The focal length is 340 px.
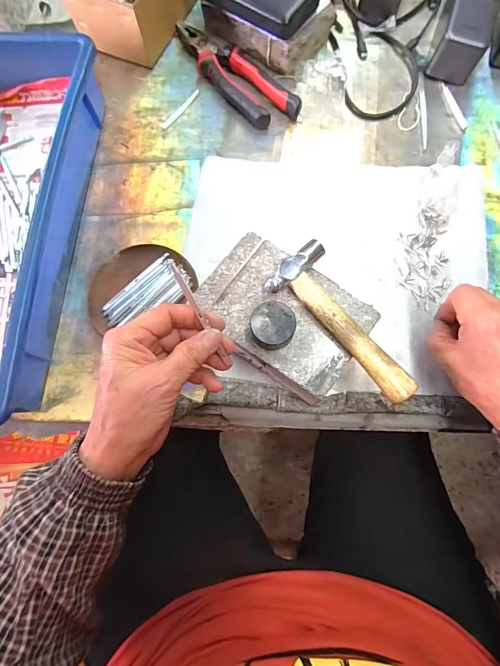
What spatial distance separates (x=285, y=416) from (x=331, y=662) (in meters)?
0.181

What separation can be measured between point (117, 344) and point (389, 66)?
19.81 inches

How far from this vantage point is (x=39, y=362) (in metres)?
0.343

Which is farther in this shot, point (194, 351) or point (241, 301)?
point (241, 301)

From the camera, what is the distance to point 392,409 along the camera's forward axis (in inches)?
13.11

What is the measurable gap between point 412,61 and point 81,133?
42.6 cm

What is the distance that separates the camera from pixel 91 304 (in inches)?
14.32

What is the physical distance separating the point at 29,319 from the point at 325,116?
412 mm

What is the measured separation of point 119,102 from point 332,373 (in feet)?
1.457

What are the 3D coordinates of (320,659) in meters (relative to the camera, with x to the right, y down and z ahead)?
(0.045, 0.208, 0.219)

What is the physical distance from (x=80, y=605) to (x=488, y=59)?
0.712 m

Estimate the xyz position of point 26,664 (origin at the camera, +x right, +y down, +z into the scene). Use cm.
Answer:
(-13.9, 20.7, 21.4)

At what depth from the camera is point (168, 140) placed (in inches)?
16.97

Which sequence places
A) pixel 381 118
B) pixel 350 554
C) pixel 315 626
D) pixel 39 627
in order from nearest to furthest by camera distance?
pixel 39 627 < pixel 315 626 < pixel 350 554 < pixel 381 118

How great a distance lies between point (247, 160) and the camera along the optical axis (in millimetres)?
422

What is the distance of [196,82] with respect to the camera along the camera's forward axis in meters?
0.453

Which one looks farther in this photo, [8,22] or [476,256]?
[8,22]

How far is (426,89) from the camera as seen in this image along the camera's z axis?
440 mm

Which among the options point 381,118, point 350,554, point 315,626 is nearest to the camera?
point 315,626

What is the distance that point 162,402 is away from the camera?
0.732 feet

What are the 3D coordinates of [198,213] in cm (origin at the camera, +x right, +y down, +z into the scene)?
(-6.0, -14.0, 40.1)

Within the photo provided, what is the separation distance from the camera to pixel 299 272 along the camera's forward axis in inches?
11.93

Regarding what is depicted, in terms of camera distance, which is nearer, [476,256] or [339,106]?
[476,256]
